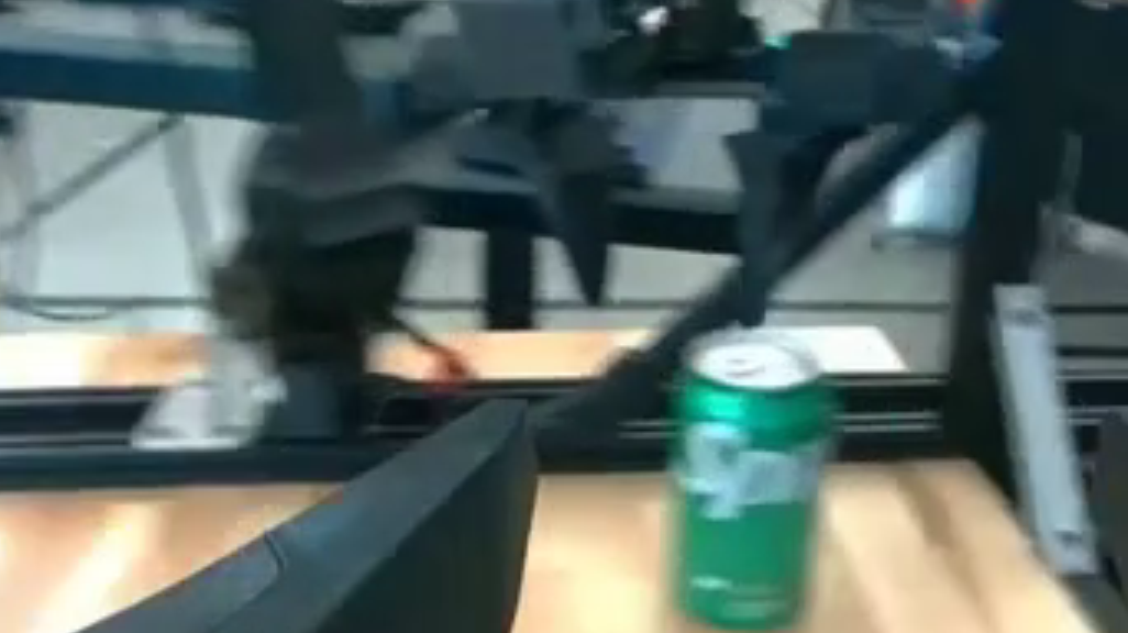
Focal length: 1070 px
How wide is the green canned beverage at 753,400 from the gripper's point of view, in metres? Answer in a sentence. The real width of the green canned beverage at 753,400 is roughly 0.061 m.
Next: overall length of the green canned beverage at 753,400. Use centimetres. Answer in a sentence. Along its longest axis, the green canned beverage at 753,400 measures 12.6 cm.
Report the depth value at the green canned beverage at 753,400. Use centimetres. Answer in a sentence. From the lens, the green canned beverage at 753,400 is about 41.8 cm away.
